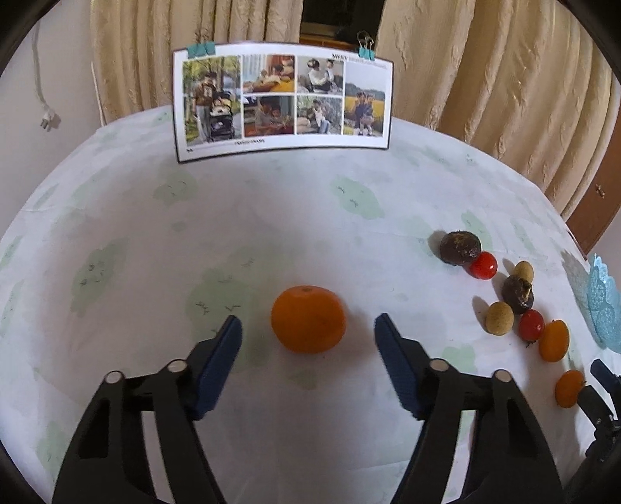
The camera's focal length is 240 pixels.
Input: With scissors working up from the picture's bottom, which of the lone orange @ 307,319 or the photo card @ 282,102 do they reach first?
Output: the lone orange
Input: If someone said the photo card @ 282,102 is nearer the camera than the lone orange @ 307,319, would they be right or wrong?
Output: wrong
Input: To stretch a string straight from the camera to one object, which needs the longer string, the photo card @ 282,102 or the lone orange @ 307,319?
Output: the photo card
